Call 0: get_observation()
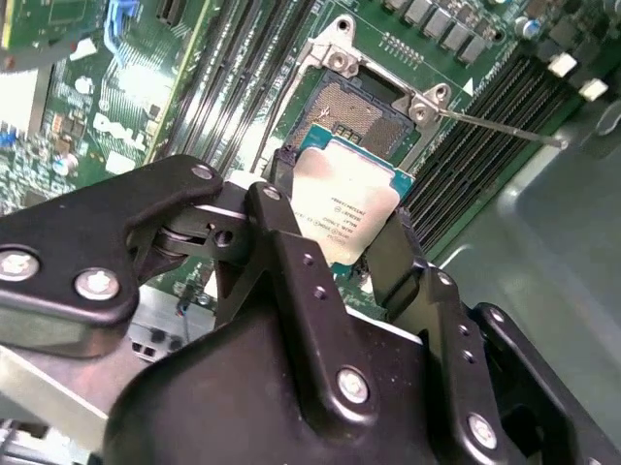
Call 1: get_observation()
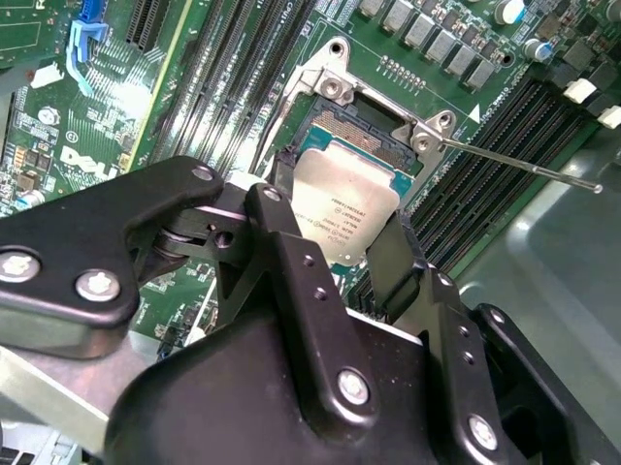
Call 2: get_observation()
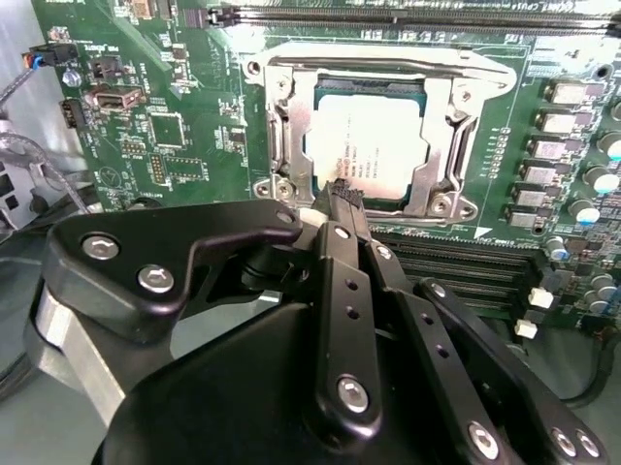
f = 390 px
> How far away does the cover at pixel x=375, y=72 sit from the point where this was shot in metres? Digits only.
0.144
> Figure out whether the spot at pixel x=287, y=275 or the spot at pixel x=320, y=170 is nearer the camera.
spot at pixel x=287, y=275
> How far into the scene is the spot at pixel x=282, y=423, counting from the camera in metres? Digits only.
0.062
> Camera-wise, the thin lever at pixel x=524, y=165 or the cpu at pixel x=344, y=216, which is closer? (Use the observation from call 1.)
thin lever
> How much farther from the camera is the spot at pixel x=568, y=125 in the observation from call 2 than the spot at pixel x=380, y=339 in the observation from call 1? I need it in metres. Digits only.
0.048
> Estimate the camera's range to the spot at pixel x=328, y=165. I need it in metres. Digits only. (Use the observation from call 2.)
0.163
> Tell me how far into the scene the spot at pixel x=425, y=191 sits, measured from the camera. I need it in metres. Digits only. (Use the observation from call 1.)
0.184
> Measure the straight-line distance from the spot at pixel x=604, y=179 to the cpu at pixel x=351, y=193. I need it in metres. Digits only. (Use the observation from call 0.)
0.114
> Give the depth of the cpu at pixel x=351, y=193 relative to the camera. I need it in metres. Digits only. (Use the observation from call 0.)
0.146
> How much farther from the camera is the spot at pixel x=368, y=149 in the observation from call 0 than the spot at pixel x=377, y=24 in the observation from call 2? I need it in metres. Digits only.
0.061
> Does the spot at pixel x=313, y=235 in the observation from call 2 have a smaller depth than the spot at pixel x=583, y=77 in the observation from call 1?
yes
